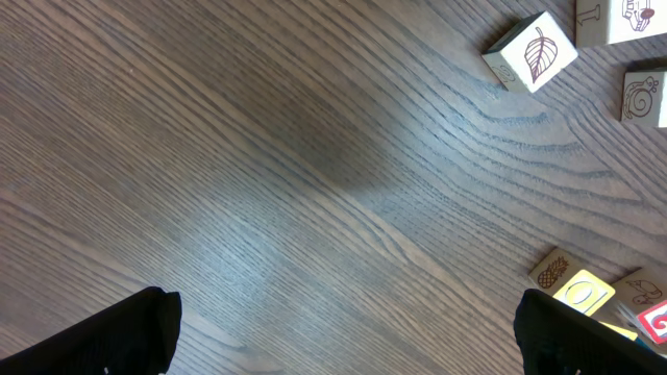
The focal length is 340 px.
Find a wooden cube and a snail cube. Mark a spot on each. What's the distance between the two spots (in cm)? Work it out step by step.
Wooden cube: pixel (526, 57), depth ≈ 17.8 cm
Snail cube: pixel (644, 103), depth ≈ 19.2 cm
Difference across the image ≈ 7.8 cm
Depth difference = 19.2 − 17.8 = 1.4 cm
Distance = √(difference across the image² + depth difference²) = √(7.8² + 1.4²) = 7.9 cm
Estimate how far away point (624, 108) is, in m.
0.208
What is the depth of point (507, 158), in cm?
22.5
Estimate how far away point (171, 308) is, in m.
0.094
